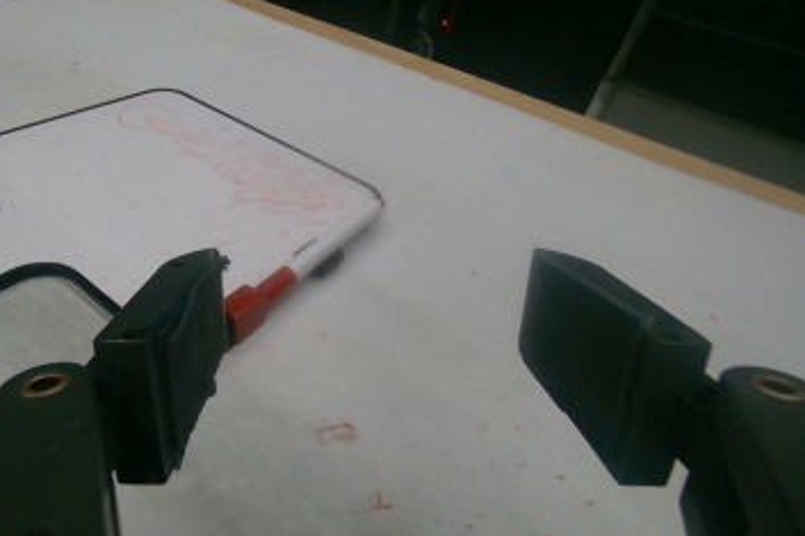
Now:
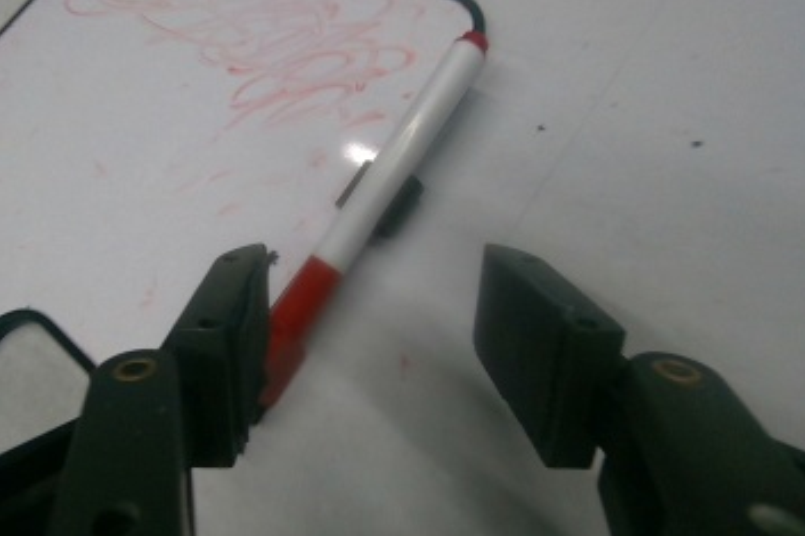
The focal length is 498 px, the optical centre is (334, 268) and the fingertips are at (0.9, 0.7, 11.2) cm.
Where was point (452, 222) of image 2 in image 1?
[355, 279]
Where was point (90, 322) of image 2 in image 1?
[112, 278]
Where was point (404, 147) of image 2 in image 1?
[337, 235]
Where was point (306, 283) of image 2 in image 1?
[279, 276]
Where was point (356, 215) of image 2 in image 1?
[306, 258]
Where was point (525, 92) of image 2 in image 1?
[397, 234]
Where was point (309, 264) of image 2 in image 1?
[282, 269]
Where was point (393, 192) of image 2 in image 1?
[328, 253]
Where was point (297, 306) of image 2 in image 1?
[272, 285]
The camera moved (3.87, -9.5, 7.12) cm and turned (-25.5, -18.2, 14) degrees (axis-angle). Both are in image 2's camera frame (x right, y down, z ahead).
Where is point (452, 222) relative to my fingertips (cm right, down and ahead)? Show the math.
Match in image 1: (355, 279)
Lens distortion: small
With the camera's turn undone = (355, 279) rotated by (25.5, 18.2, -14) degrees = (505, 7)
Shift in y = 7 - 222 = -215 px
Pixels from centre = 7 - 268 = -261 px
Depth = (focal length × move down - pixels from centre × move ahead) / shift = (498 × (-9.5) - (-261) × 7.12) / (-215) = (-4731 - (-1858.32)) / (-215) = -2872.68 / (-215) = 13.4 cm
Right of the camera = (x - centre x) × depth / focal length = (452 - 334) × 13.4 / 498 = 3.2 cm
Down from the camera = (y - centre y) × depth / focal length = (222 - 268) × 13.4 / 498 = -1.2 cm
From the fingertips = (right, down, depth) - fingertips = (3.2, -1.2, 13.4) - (0.9, 0.7, 11.2) = (2.3, -1.9, 2.2) cm
Would the fingertips close on that exact spot? no
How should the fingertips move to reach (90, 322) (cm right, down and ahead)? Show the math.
Match in image 1: (112, 278)
Lens distortion: small
With the camera's turn undone = (112, 278) rotated by (25.5, 18.2, -14) degrees = (256, 89)
Shift in y = 89 - 322 = -233 px
Pixels from centre = 89 - 268 = -179 px
Depth = (focal length × move down - pixels from centre × move ahead) / shift = (498 × (-9.5) - (-179) × 7.12) / (-233) = (-4731 - (-1274.48)) / (-233) = -3456.52 / (-233) = 14.8 cm
Right of the camera = (x - centre x) × depth / focal length = (90 - 334) × 14.8 / 498 = -7.3 cm
Down from the camera = (y - centre y) × depth / focal length = (322 - 268) × 14.8 / 498 = 1.6 cm
From the fingertips = (right, down, depth) - fingertips = (-7.3, 1.6, 14.8) - (0.9, 0.7, 11.2) = (-8.2, 0.9, 3.6) cm
Would the fingertips close on that exact spot? no
